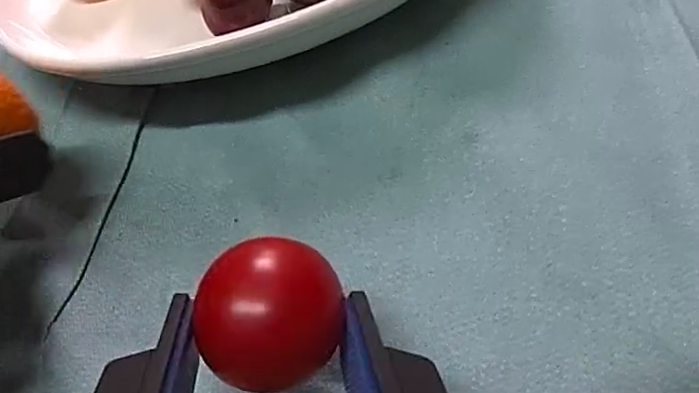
Could a parallel gripper set to 3 inches close around the red fruit at (267, 312)? (yes/no)
Answer: yes
The cloth at (616, 186) and the plate: which is further from the camera?
Answer: the plate
If you stretched a string from the red fruit at (267, 312) straight to the cloth at (616, 186), how long would it be? (in inches)
Answer: 4.1 inches
If I'm looking through this camera, how far away is the red fruit at (267, 312)? (in inches)
Answer: 4.1 inches
